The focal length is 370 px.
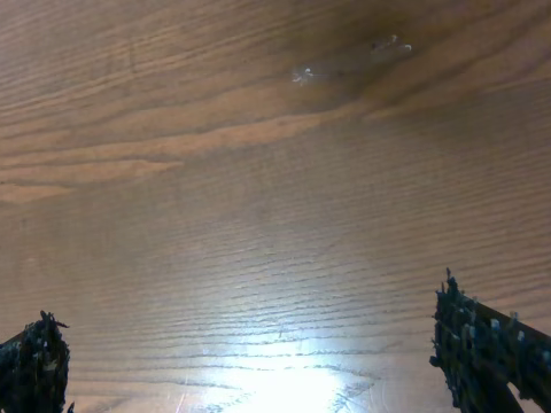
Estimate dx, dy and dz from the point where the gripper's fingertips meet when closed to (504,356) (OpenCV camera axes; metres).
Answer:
(0.053, -0.006, -0.020)

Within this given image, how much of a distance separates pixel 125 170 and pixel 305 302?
178mm

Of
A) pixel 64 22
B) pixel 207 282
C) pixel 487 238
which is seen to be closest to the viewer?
pixel 487 238

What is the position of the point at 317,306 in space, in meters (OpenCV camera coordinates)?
(0.029, 0.073, 0.275)

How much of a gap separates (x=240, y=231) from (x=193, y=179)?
0.182ft

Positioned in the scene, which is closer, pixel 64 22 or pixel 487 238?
pixel 487 238

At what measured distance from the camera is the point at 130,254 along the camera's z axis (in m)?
0.297

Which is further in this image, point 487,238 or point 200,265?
point 200,265

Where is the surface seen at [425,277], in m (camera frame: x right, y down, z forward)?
(0.100, 0.048, 0.264)

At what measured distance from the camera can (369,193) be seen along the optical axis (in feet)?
0.883

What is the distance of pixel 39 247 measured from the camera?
31.1cm

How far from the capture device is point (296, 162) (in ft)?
0.908

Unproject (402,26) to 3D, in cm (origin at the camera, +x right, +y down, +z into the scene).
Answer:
(8.7, -12.4, 26.6)

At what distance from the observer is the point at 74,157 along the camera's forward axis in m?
0.306

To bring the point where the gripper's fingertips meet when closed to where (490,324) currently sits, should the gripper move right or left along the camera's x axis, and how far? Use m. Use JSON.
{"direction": "right", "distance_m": 0.054}

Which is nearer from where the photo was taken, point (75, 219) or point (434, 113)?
point (434, 113)

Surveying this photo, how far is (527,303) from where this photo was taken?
0.254 metres

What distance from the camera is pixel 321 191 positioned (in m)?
0.274

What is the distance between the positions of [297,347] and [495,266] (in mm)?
143

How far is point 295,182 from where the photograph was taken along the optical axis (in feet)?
0.908

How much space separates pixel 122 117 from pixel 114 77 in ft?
0.117

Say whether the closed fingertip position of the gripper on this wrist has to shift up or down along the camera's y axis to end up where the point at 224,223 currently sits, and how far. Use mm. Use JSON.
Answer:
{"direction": "up", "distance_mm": 22}

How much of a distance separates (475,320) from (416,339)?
0.200m

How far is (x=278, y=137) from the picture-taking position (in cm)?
27.9

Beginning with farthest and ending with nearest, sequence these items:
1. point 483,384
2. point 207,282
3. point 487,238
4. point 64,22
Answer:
point 64,22 → point 207,282 → point 487,238 → point 483,384

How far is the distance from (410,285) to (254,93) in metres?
0.177

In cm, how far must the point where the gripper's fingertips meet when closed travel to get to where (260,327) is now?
19.5
